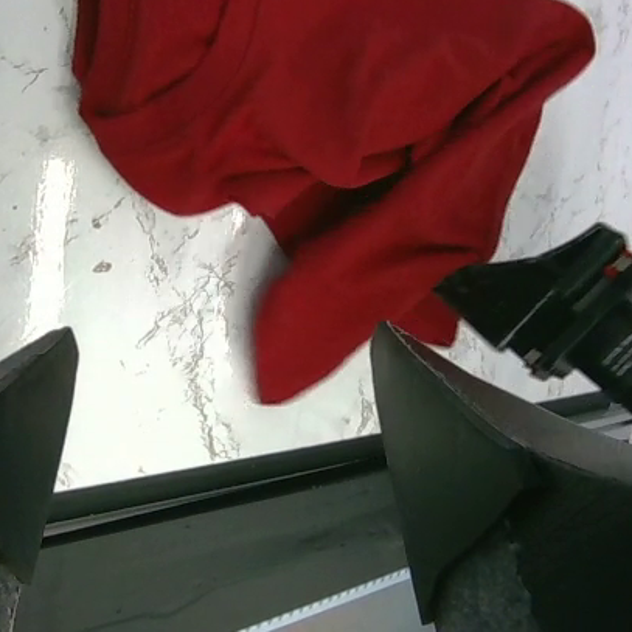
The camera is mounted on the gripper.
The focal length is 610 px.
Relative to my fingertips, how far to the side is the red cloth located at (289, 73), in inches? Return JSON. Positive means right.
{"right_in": 1.4}
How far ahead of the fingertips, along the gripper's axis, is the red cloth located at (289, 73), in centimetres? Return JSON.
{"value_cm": 21.0}
